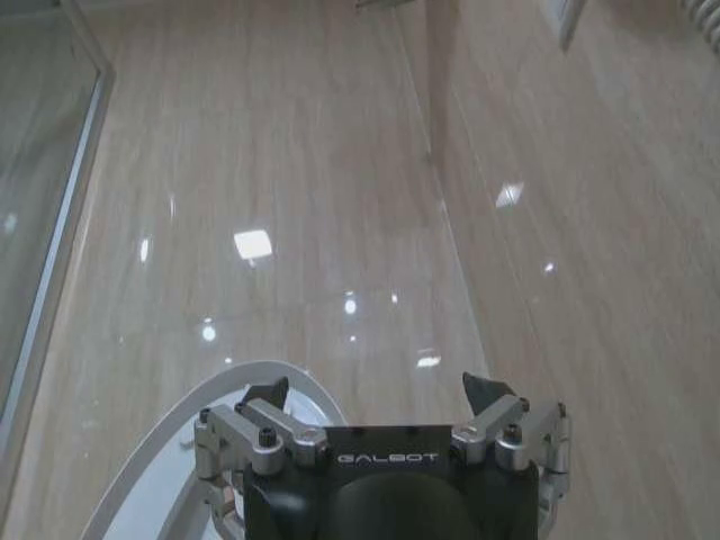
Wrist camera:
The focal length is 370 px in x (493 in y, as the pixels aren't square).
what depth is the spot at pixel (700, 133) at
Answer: I'd say 28.9 centimetres.
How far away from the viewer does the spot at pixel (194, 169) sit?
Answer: Close to 111.1 centimetres.
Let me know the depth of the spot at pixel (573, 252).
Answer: About 47.1 centimetres.
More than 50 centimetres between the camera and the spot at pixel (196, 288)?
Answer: yes
